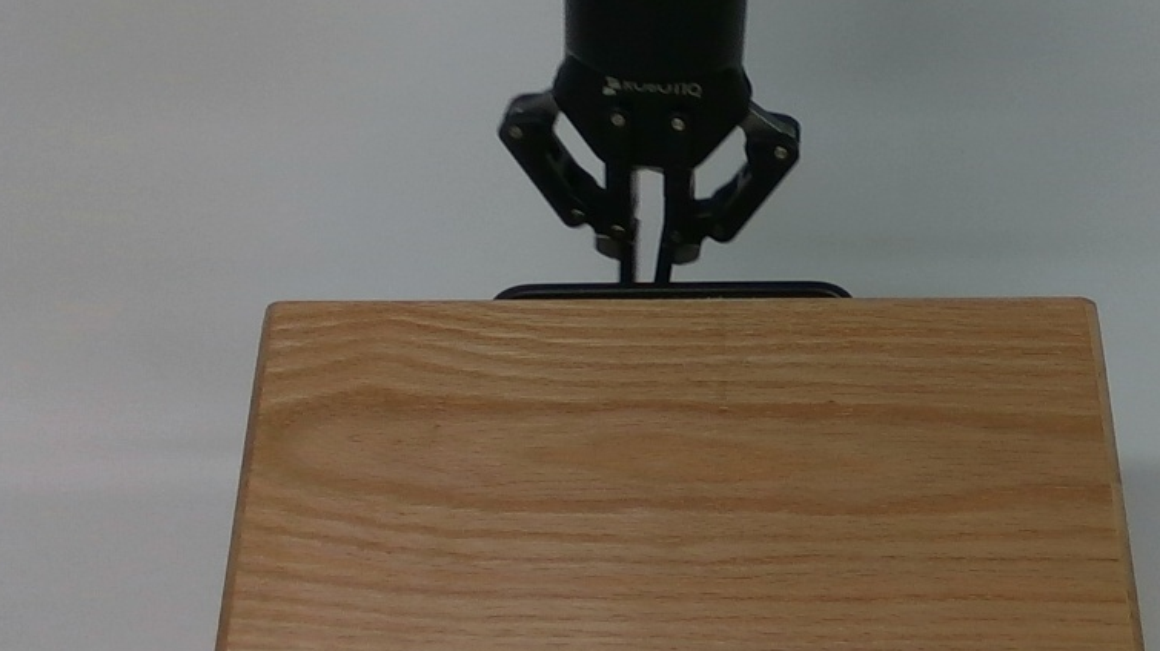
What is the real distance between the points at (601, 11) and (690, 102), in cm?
6.1
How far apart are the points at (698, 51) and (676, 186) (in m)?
0.072
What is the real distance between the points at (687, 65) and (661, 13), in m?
0.024
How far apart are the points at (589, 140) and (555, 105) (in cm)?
2.0
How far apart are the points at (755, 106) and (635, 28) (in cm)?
7.6
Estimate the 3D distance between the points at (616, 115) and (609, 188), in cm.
3.6
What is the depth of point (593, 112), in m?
0.572
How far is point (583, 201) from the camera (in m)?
0.601
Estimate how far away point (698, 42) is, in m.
0.529
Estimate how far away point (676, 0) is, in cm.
51.6
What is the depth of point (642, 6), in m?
0.517
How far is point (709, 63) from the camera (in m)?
0.537
